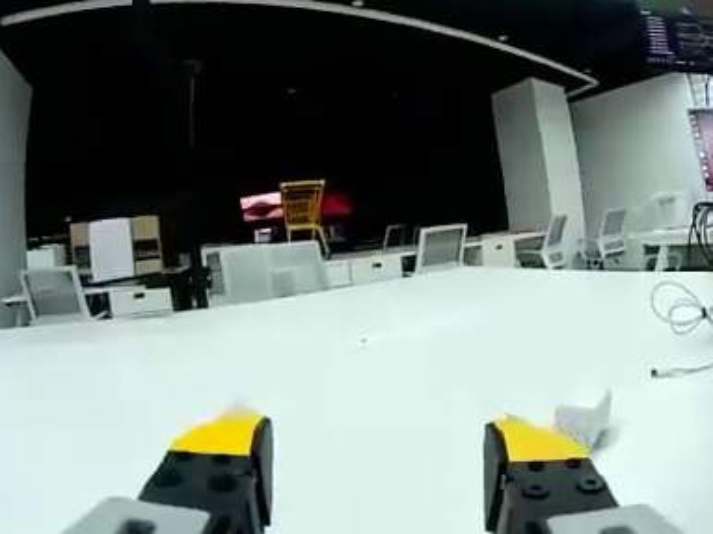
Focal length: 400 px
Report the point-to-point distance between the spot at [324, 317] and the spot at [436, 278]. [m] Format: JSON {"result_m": 0.55}
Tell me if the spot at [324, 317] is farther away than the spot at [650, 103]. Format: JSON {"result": false}
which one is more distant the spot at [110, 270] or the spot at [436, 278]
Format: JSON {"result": "spot at [110, 270]"}
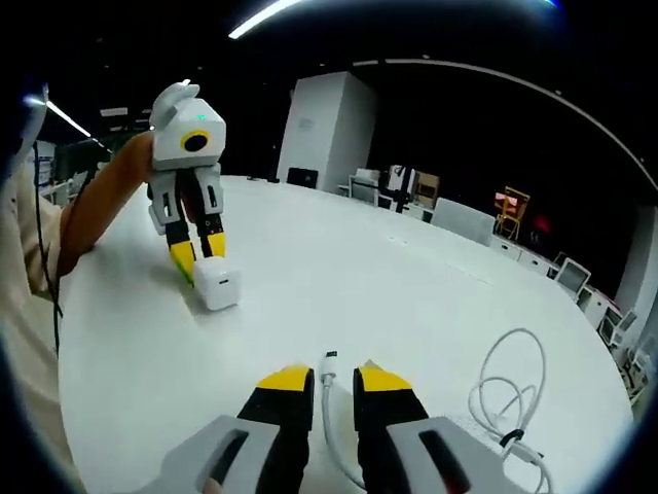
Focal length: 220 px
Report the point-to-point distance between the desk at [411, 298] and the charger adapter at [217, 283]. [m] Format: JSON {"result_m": 0.22}
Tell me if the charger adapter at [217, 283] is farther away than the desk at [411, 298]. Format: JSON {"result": false}
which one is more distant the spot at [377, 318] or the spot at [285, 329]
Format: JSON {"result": "spot at [377, 318]"}
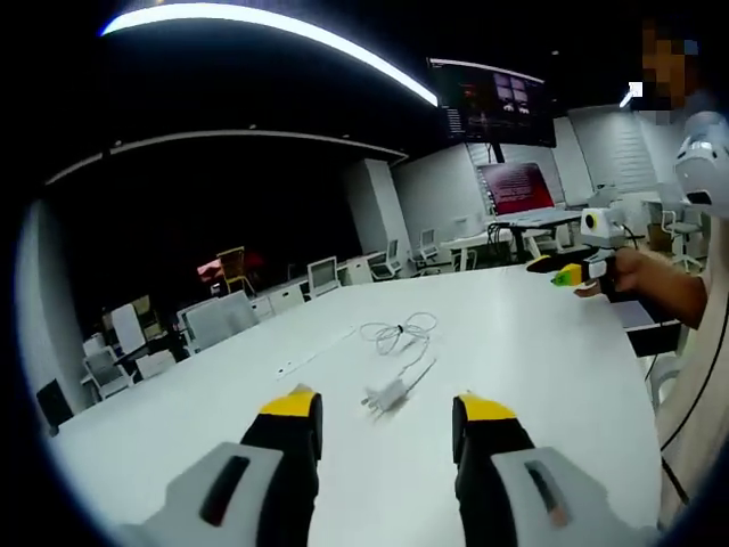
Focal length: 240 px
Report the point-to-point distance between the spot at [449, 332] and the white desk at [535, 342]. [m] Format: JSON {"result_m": 0.18}
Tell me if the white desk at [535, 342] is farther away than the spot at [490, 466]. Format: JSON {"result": true}
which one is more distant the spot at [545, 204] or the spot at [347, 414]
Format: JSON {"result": "spot at [545, 204]"}
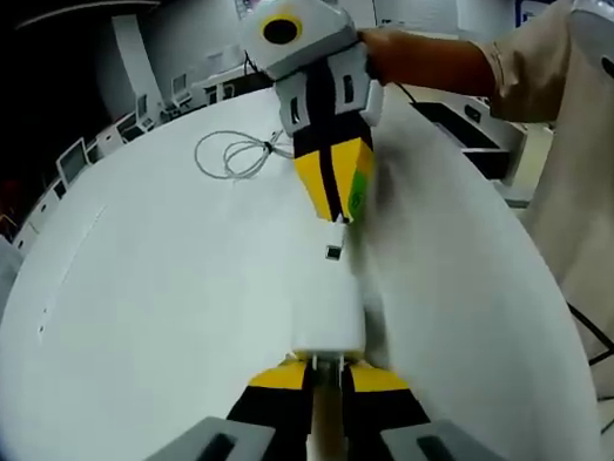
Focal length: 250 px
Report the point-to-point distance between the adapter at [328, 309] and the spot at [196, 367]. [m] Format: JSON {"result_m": 0.10}
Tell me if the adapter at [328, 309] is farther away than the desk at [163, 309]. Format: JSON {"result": false}
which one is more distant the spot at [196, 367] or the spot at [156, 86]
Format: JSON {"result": "spot at [156, 86]"}
